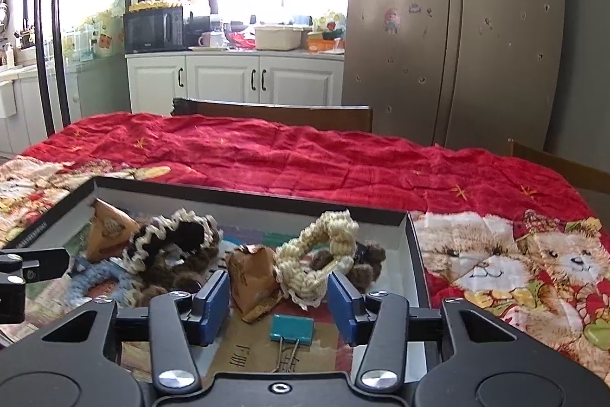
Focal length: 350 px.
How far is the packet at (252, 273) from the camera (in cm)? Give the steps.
True span ≈ 5.0 cm
Endpoints: (246, 245), (262, 316)
Apparent span = sqrt((262 - 246)^2 + (316 - 245)^2) = 73 px
Depth = focal length * true span / apparent span = 350 * 5.0 / 73 = 24.0 cm
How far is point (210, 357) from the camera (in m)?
0.195
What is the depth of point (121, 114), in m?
0.633
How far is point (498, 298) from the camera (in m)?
0.231
